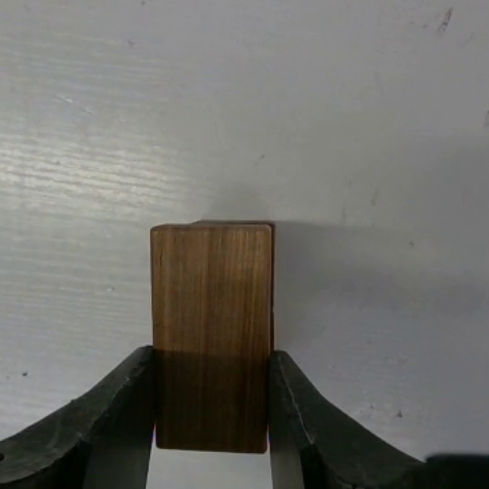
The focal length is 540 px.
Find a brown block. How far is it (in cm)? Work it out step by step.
Location: (212, 266)
Edge pixels: (212, 222), (212, 449)
Size in pixels = 449 - 222 = 227 px
Actual size ≈ 6.0 cm
Depth = focal length × actual size / size in pixels = 540 × 6.0 / 227 = 14.3 cm
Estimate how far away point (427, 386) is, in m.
0.22
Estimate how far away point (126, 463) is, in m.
0.10
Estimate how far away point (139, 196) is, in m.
0.21
